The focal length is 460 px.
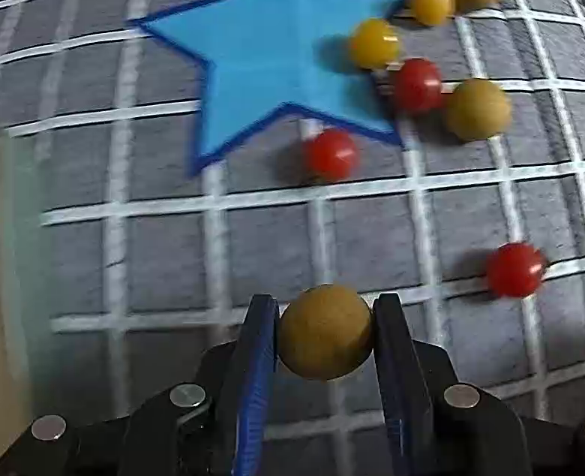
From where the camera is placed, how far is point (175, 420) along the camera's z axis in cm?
7.3

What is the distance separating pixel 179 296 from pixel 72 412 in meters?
0.064

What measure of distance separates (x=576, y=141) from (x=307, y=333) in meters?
0.158

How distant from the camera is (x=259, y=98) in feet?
0.605

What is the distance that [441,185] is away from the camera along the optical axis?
0.576 feet

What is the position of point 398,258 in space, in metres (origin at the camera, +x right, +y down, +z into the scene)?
(0.039, 0.008, 0.169)

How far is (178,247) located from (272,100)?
2.79 inches

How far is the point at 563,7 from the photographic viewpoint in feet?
0.652

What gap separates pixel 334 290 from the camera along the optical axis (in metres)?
0.117

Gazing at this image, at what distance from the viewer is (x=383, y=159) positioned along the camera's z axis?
17.8cm

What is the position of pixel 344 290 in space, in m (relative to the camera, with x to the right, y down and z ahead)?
(0.013, 0.014, 0.116)

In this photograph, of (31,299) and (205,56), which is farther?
(205,56)

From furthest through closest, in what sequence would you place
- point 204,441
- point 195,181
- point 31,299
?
point 195,181 → point 31,299 → point 204,441

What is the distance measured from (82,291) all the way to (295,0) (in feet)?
0.521

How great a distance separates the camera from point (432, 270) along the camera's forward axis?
0.168m

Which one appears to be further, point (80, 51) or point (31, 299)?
point (80, 51)

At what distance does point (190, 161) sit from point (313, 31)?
3.17 inches

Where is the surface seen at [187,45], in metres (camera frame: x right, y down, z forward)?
(-0.048, -0.085, 0.191)

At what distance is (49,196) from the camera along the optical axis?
0.572 feet

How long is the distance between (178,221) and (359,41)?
102 millimetres

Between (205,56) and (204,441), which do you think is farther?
(205,56)

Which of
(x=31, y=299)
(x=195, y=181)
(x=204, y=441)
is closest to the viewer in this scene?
(x=204, y=441)

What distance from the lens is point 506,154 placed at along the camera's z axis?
0.179m
